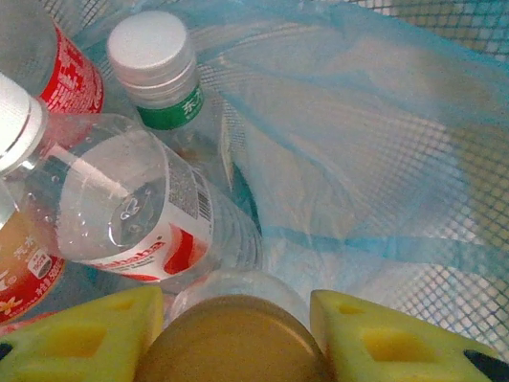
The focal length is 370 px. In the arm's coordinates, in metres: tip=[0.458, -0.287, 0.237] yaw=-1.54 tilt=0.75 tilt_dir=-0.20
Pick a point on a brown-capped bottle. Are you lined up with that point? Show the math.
Brown-capped bottle: pixel (230, 365)
Going straight down, the gripper lands at: (234, 308)
Error right in the image: about -0.006 m
Error up in the image: about -0.007 m
Image right, in the arm's axes = (cos(yaw), sin(yaw)) = (cos(-1.54), sin(-1.54)) = (0.031, -1.000)
Image up, in the arm's axes = (-sin(yaw), cos(yaw)) = (1.000, 0.031)
Move = error right * image right + error up * image up = -0.006 * (0.031, -1.000) + (-0.007) * (1.000, 0.031) = (-0.007, 0.006) m
New position = tip + move = (0.458, -0.287) + (-0.007, 0.006) = (0.451, -0.281) m
Distance to move = sqrt((-0.007)^2 + 0.006^2) = 0.009 m
Lined up (within 0.02 m)? 0.009 < 0.02, so yes
